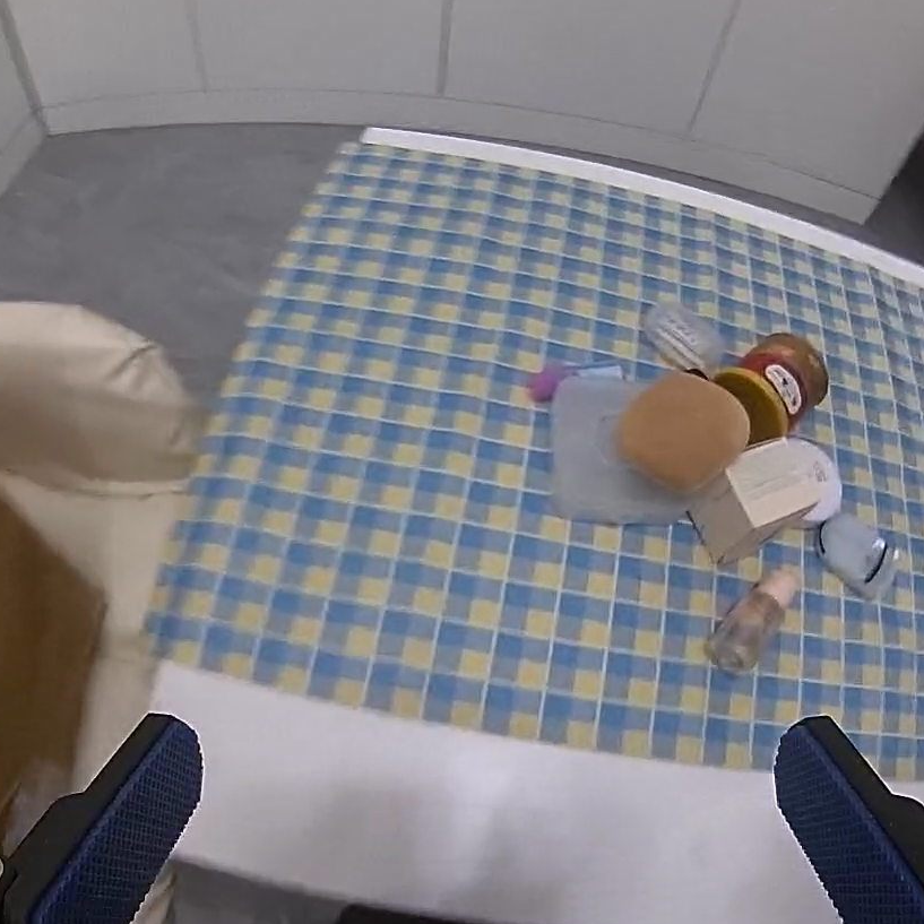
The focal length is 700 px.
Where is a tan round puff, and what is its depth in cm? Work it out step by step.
Position in the image: (680, 432)
Edge pixels: (640, 473), (723, 390)
Size in the image = √((723 - 640)² + (473 - 390)²) = 117 px
Actual size ≈ 6.4 cm
Depth = focal length · actual size / size in the image = 700 · 6.4 / 117 = 38.3 cm
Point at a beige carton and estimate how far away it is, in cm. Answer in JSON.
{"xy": [758, 498], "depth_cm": 35.7}
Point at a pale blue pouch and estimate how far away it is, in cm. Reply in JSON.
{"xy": [861, 557], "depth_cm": 40.6}
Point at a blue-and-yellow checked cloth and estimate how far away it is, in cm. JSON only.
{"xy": [448, 483], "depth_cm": 39.6}
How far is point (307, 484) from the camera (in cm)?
38.5
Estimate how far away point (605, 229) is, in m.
0.495
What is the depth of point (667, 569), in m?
0.390
